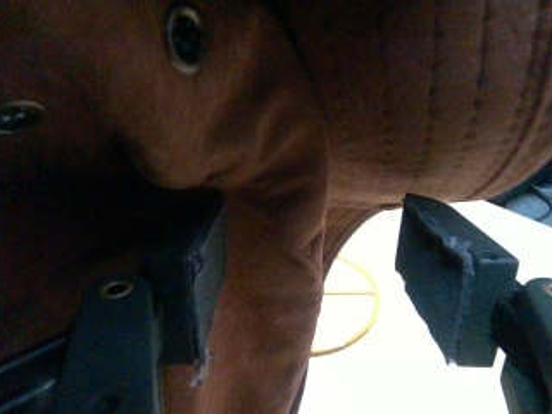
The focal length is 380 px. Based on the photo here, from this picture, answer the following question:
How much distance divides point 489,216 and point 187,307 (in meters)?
0.551

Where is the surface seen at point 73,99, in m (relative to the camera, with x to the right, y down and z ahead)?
(-0.045, -0.024, 0.082)

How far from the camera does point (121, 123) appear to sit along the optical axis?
8.4cm

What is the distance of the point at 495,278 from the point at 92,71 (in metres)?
0.089

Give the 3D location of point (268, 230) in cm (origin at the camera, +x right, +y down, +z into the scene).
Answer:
(-0.3, 0.8, 12.4)

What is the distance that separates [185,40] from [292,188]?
55mm

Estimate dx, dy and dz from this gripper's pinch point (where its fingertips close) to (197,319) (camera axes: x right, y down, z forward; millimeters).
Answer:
(-24, 16, -38)

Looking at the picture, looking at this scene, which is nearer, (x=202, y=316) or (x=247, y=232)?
(x=202, y=316)

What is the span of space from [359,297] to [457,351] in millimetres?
331

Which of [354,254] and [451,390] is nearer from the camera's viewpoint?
[451,390]

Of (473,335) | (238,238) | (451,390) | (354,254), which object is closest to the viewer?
(473,335)

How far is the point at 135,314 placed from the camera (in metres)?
0.061

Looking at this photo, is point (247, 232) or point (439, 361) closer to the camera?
point (247, 232)

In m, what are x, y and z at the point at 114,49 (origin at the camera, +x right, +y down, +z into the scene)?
(-0.032, -0.032, 0.074)

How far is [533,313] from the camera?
2.47 inches

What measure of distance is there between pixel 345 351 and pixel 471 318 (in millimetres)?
286

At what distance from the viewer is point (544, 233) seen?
47.9 centimetres

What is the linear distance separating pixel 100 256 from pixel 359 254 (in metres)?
0.410

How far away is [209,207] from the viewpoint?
89 millimetres

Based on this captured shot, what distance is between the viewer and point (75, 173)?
0.094 meters

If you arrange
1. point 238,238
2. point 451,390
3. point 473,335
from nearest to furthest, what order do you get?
point 473,335
point 238,238
point 451,390

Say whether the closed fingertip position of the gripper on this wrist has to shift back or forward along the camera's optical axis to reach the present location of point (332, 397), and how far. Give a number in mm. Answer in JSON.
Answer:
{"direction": "forward", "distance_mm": 185}

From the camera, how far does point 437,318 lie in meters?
0.083

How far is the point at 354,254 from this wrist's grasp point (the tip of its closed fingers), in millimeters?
366

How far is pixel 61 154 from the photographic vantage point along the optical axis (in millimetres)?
90

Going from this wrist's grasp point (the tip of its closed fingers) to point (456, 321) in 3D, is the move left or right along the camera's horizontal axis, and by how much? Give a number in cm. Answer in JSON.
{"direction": "right", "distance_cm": 2.8}

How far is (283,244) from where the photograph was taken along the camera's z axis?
0.412ft
